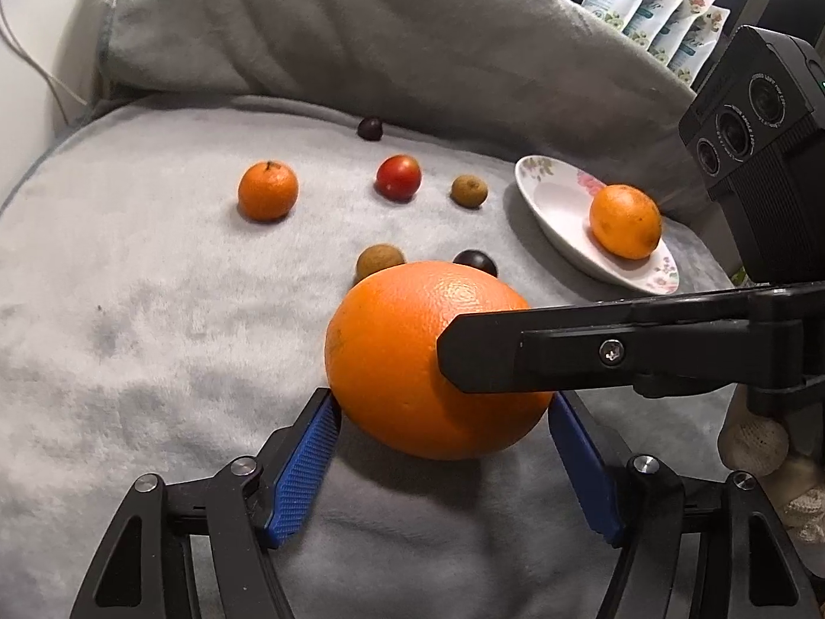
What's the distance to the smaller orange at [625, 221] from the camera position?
28.1 cm
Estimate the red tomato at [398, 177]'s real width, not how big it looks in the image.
3.2 cm
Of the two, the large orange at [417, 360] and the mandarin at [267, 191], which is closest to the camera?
the large orange
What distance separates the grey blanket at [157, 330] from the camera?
12.4 cm
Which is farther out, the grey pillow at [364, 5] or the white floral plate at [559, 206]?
the white floral plate
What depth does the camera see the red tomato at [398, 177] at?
23.9 cm
